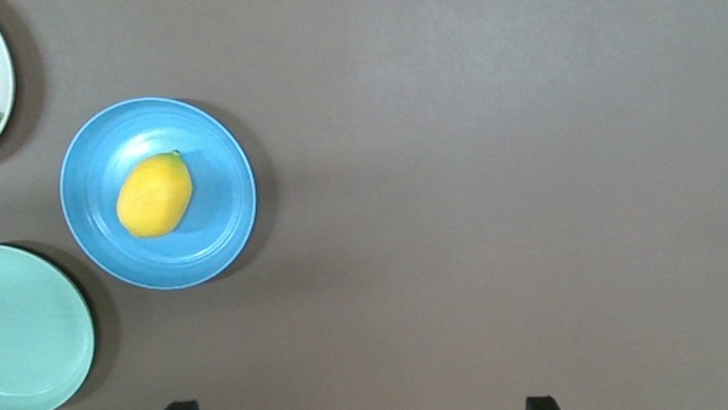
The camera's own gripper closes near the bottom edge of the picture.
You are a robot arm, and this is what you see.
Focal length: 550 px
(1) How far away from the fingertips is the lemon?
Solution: 17.0 in
